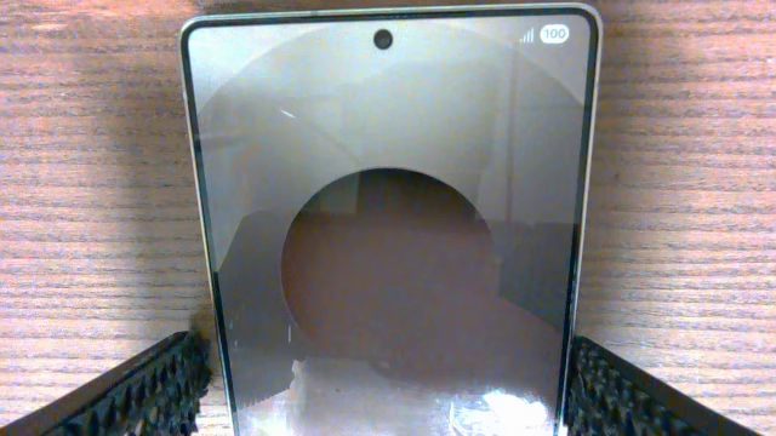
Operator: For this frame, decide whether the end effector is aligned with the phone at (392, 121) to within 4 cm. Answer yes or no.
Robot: No.
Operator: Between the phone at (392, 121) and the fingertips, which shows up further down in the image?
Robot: The fingertips.
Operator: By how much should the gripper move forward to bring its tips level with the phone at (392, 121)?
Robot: 0.9 cm.
